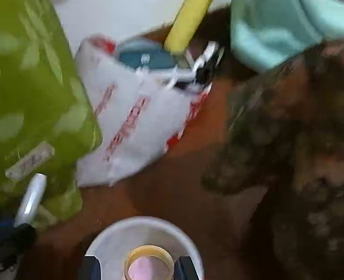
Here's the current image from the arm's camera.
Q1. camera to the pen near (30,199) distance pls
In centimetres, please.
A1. Roughly 16.1 centimetres.

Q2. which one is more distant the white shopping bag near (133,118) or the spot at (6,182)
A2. That's the white shopping bag near (133,118).

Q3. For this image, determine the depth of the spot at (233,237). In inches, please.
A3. Around 22.4 inches.

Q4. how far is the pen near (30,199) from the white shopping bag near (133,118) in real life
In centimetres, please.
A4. They're about 39.7 centimetres apart.

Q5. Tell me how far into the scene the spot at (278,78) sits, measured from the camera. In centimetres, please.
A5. Approximately 22.3 centimetres.

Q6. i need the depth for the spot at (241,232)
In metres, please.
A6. The camera is 0.572 metres from the spot at (241,232).

